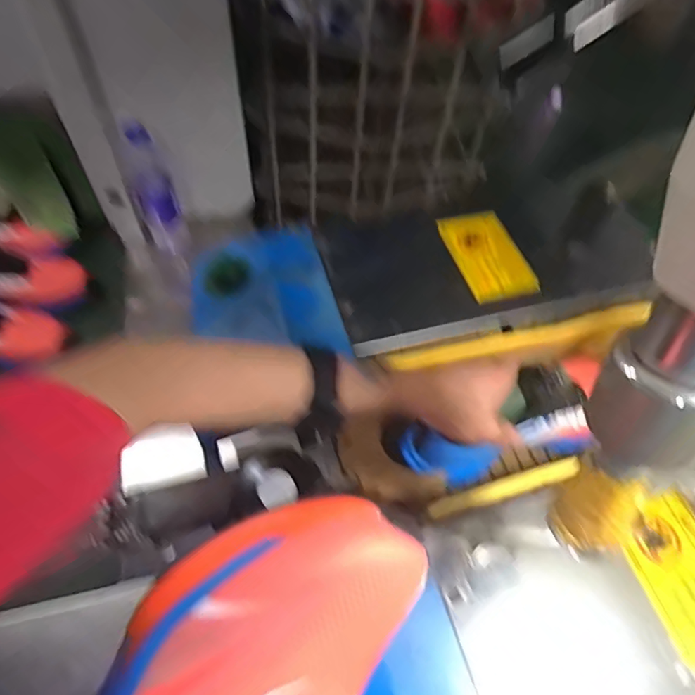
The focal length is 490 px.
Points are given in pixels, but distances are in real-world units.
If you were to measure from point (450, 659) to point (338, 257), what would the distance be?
1323mm

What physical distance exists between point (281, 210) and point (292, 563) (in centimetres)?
121.8

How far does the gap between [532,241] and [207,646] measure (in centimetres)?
145.9

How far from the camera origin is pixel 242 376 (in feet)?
1.05

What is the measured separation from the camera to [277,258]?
1.796 ft

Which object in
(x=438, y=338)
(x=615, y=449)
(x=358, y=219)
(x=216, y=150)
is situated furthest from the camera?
(x=358, y=219)

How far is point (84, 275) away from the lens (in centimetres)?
84.9

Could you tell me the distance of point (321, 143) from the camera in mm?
1272

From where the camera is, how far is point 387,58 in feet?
3.50

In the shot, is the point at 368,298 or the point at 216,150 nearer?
the point at 216,150

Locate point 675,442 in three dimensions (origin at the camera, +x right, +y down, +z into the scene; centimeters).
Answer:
(15.7, 4.6, 23.6)

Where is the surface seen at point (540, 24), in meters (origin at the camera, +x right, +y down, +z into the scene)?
(0.421, -0.704, 1.076)

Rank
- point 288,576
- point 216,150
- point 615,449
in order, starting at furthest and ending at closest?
point 216,150, point 615,449, point 288,576

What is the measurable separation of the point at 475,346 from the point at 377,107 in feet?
2.75

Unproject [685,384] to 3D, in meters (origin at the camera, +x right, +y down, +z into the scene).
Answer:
(0.152, 0.017, 0.222)

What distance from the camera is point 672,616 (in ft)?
1.28

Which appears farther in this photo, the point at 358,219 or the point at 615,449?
the point at 358,219

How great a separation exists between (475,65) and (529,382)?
3.052ft

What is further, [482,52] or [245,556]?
[482,52]

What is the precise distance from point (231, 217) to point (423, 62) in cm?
55.6

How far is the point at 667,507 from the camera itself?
0.43 m

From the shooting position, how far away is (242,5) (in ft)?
3.14

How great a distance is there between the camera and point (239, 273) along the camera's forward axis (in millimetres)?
546
